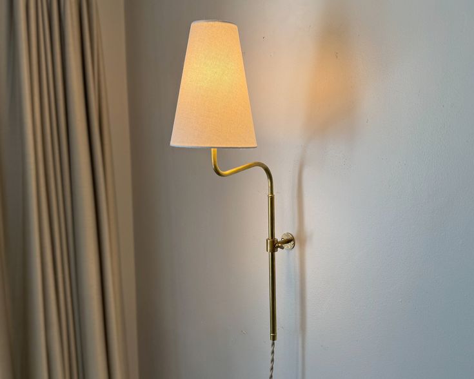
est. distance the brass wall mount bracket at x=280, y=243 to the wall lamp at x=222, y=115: 1.0 ft
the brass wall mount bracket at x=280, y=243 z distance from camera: 4.9 ft
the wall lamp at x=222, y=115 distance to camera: 4.3 ft
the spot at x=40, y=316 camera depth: 5.6 ft
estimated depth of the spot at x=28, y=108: 5.4 ft
